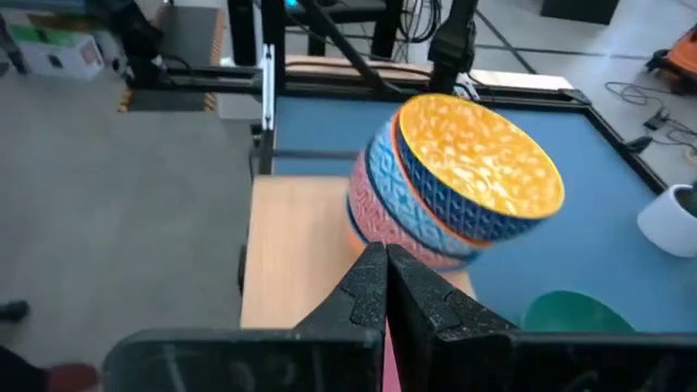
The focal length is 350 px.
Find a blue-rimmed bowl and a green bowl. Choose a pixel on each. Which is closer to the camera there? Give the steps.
Blue-rimmed bowl: at (407, 210), depth ≈ 21.3 cm
Green bowl: at (564, 310), depth ≈ 42.4 cm
Compare the depths: 21.3 < 42.4
Answer: blue-rimmed bowl
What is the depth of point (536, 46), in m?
3.07
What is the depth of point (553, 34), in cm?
331.4
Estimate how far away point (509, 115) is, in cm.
81.5
